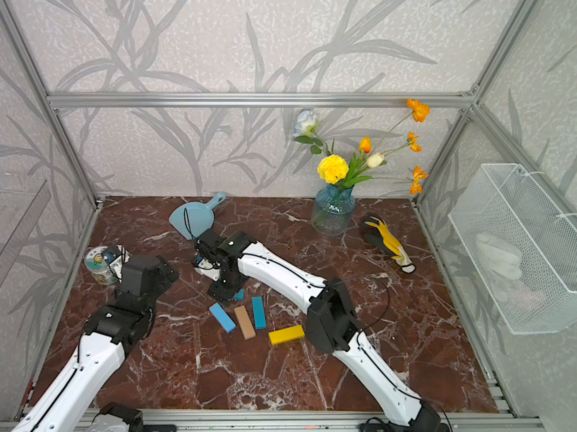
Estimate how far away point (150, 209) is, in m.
1.212
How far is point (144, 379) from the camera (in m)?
0.847
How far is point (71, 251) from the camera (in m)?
1.148
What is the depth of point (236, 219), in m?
1.177
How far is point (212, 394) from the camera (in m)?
0.822
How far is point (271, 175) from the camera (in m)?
1.201
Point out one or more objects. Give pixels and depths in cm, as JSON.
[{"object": "long yellow block", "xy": [277, 336], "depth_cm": 91.1}, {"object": "yellow and orange artificial flowers", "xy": [342, 162], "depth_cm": 88.7}]
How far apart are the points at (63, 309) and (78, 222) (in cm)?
34.6
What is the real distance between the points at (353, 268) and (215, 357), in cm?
49.0
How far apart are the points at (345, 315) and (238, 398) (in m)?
0.356
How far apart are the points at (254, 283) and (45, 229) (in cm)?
62.9
